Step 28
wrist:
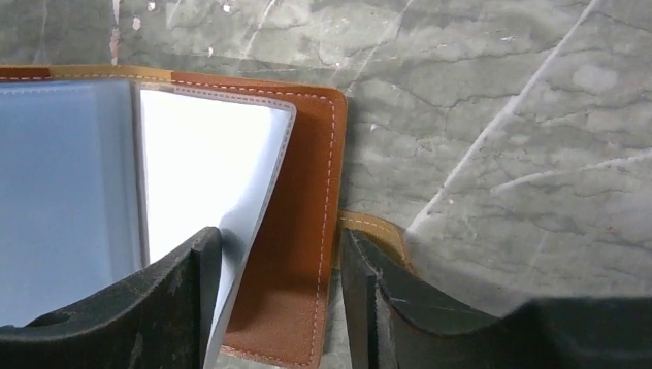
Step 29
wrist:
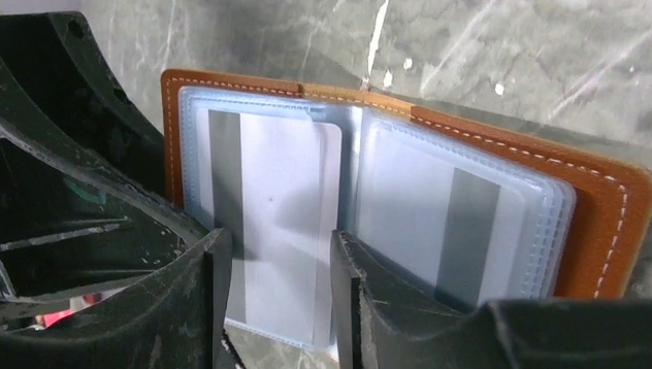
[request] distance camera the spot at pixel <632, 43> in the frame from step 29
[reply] 8.3cm.
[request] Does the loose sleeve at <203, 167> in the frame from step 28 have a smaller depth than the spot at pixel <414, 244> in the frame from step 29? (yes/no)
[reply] No.
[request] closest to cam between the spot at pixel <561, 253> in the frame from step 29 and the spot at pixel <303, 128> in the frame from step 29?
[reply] The spot at pixel <561, 253> in the frame from step 29.
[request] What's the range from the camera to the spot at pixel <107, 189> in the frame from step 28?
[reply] 14.5cm.
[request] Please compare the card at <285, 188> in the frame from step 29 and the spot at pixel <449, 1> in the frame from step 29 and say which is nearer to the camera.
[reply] The spot at pixel <449, 1> in the frame from step 29.
